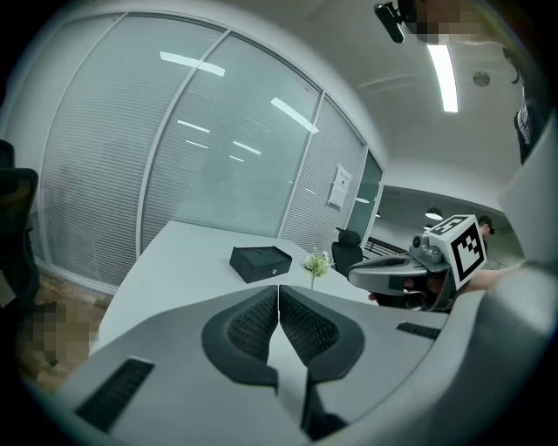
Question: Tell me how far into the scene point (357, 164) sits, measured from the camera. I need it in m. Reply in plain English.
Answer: Close to 1.80 m.

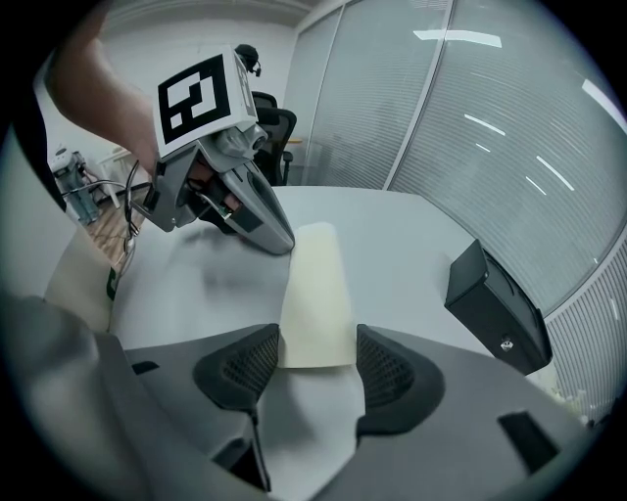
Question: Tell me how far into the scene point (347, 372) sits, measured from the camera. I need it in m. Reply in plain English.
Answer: Close to 0.11 m.

